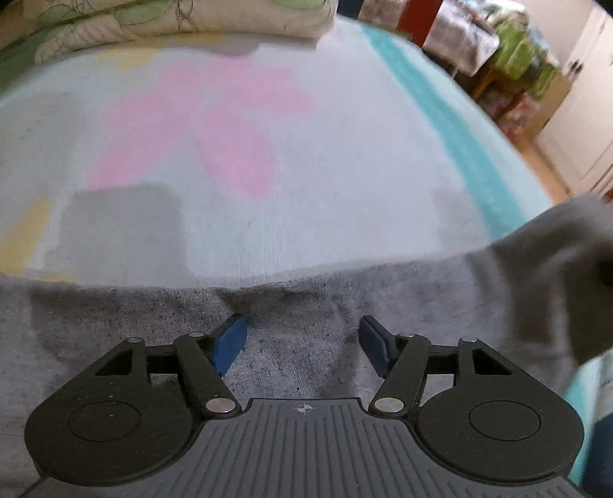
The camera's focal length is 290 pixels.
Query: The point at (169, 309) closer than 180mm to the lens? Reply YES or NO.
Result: YES
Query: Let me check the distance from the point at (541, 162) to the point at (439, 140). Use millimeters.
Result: 2020
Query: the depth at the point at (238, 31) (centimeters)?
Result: 39.3
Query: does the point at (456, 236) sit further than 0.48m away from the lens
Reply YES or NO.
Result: NO
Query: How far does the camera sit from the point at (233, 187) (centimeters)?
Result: 20.0
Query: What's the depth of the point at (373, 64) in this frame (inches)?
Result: 17.6
